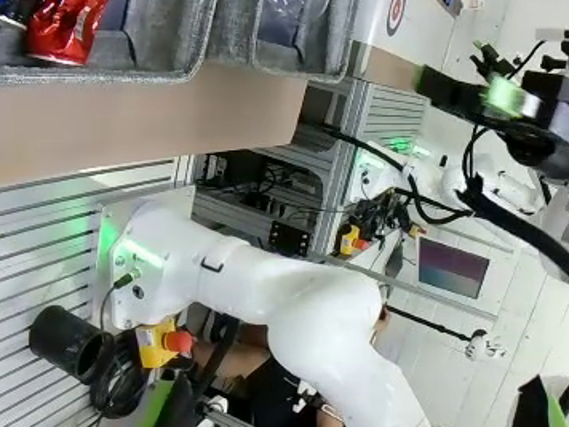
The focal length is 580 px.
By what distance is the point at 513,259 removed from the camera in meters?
3.135

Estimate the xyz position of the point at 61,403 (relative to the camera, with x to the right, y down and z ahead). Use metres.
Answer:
(-0.369, 0.304, 0.866)

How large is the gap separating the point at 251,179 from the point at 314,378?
161.5cm

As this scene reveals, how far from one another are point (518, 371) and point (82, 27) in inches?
133.89

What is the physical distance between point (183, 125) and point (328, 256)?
135.3 centimetres

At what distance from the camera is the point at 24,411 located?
0.786m

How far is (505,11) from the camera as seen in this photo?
9.948 feet

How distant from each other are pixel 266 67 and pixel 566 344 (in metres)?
3.095

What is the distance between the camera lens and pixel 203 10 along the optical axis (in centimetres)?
53.4

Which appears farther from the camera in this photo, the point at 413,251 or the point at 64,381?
the point at 413,251

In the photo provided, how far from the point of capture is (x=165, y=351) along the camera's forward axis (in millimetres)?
971

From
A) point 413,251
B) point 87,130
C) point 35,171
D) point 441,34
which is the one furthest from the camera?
point 413,251

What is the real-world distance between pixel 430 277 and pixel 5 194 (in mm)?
2469

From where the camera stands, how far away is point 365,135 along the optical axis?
2.001 metres

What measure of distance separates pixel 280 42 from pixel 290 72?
12.9 cm

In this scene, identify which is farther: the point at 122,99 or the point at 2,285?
the point at 2,285

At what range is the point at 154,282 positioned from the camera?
0.863 meters

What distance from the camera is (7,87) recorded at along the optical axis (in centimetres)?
43.9

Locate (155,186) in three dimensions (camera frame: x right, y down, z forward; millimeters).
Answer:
(-211, -46, 937)

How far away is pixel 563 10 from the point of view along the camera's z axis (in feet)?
9.453

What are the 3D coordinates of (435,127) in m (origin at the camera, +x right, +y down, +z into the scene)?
(0.824, -0.482, 3.094)

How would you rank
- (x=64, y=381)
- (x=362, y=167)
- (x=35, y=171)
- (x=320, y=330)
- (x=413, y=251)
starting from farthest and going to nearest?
1. (x=413, y=251)
2. (x=362, y=167)
3. (x=64, y=381)
4. (x=320, y=330)
5. (x=35, y=171)
